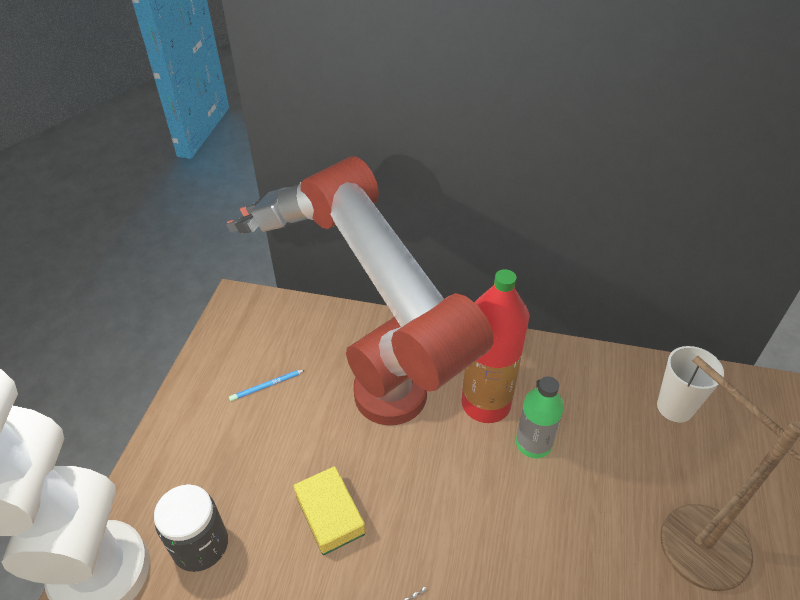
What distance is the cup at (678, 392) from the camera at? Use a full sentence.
Relative to the camera, the cup at (678, 392) sits at a depth of 0.90 metres.
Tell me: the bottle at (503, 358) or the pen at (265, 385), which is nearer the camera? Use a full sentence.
Of the two, the bottle at (503, 358) and the pen at (265, 385), the one nearest the camera is the bottle.
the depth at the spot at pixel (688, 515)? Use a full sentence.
From the look of it, the spot at pixel (688, 515) is 1.04 metres from the camera.
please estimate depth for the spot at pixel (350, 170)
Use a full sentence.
The picture puts the spot at pixel (350, 170) at a depth of 1.23 metres.
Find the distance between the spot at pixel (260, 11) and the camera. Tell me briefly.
The spot at pixel (260, 11) sits 1.25 metres from the camera.
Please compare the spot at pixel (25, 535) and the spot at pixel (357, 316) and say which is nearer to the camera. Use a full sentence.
Of the spot at pixel (25, 535) and the spot at pixel (357, 316), the camera is closer to the spot at pixel (25, 535).
